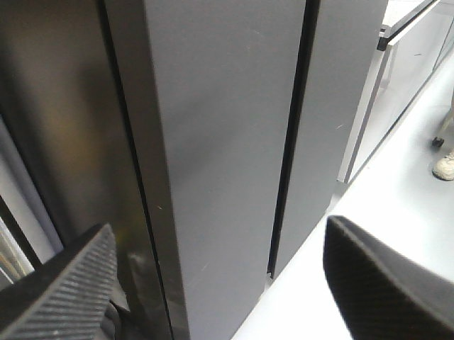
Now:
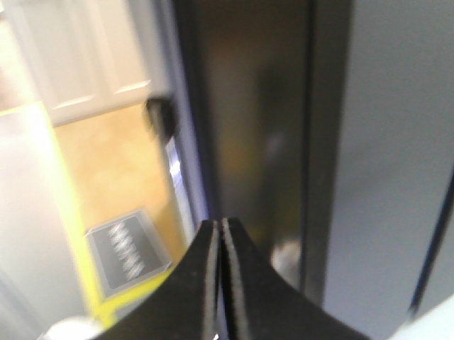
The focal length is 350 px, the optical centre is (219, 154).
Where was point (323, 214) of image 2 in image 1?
[169, 241]
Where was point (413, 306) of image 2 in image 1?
[270, 271]
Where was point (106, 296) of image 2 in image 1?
out of view
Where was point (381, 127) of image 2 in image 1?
[209, 150]
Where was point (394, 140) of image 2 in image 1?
[224, 156]
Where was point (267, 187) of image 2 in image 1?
[111, 213]
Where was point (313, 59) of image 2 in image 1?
[121, 94]
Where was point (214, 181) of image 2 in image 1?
[56, 202]
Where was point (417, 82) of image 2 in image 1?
[234, 100]
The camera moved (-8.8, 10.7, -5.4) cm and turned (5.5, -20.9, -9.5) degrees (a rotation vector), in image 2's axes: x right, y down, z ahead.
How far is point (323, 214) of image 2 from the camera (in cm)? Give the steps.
Same point in image 1: (169, 241)
Lens distortion: small
Without the rotation = (169, 241) rotated by (-5.5, 20.9, 9.5) degrees = (281, 280)
Shift in y = 280 - 214 = 66 px
Pixels from centre = 280 - 154 = 126 px
Depth = (focal length × move down - pixels from centre × move ahead) / shift = (350 × 10.7 - 126 × (-5.4)) / 66 = (3745 - (-680.4)) / 66 = 4425.4 / 66 = 67.1 cm
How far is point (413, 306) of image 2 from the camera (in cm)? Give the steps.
Same point in image 1: (270, 271)
Lens distortion: small
Without the rotation = (270, 271) rotated by (-5.5, 20.9, 9.5) degrees = (391, 347)
Shift in y = 347 - 306 = 41 px
Pixels from centre = 347 - 154 = 193 px
Depth = (focal length × move down - pixels from centre × move ahead) / shift = (350 × 10.7 - 193 × (-5.4)) / 41 = (3745 - (-1042.2)) / 41 = 4787.2 / 41 = 116.8 cm
